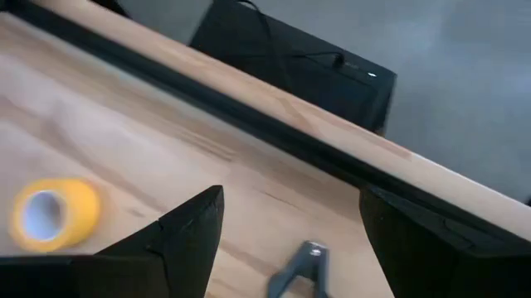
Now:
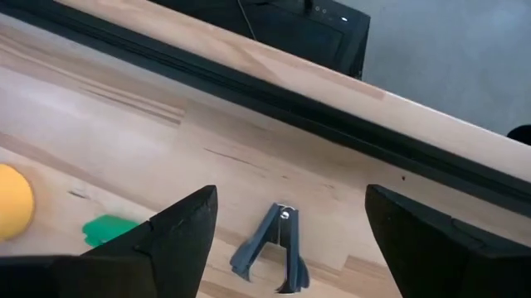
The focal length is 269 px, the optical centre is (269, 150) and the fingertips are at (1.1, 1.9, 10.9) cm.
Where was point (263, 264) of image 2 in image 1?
[294, 296]
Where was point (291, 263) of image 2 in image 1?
[318, 296]
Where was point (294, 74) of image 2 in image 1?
[332, 129]
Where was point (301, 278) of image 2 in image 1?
out of view
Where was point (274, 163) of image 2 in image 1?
[309, 205]
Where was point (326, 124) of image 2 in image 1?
[357, 175]
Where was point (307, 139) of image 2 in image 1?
[339, 186]
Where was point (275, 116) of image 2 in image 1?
[312, 162]
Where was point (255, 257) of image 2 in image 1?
[286, 289]
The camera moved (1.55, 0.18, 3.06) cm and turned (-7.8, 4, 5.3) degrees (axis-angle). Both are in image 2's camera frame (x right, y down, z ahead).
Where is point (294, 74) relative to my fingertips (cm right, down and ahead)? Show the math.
In image 1: (332, 129)
Lens distortion: small
With the camera's turn undone = (332, 129) rotated by (7.8, -4, -5.3) degrees = (310, 87)
Disparity in x = 310 - 294 = 16 px
Pixels from centre = 310 - 269 = 41 px
Depth = (focal length · move right - pixels from centre · move ahead) / disparity = (269 · 1.55 - 41 · 3.06) / 16 = (416.95 - 125.46) / 16 = 291.49 / 16 = 18.2 cm
Right of the camera = (x - centre x) · depth / focal length = (294 - 269) · 18.2 / 269 = 1.7 cm
Down from the camera = (y - centre y) · depth / focal length = (74 - 150) · 18.2 / 269 = -5.1 cm
From the fingertips = (right, down, depth) - fingertips = (1.7, -5.1, 18.2) - (1.1, 1.9, 10.9) = (0.6, -7.0, 7.3) cm
If I closed now, would that point be between the fingertips? no
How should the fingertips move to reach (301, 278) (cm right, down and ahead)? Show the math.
In image 1: out of view, so can't triangulate
Estimated depth ≈ 17.6 cm
Right of the camera = (x - centre x) · depth / focal length = (301 - 269) · 17.6 / 269 = 2.1 cm
Down from the camera = (y - centre y) · depth / focal length = (278 - 150) · 17.6 / 269 = 8.4 cm
From the fingertips = (right, down, depth) - fingertips = (2.1, 8.4, 17.6) - (1.1, 1.9, 10.9) = (1.0, 6.5, 6.7) cm
If I closed now, would that point be between the fingertips? no
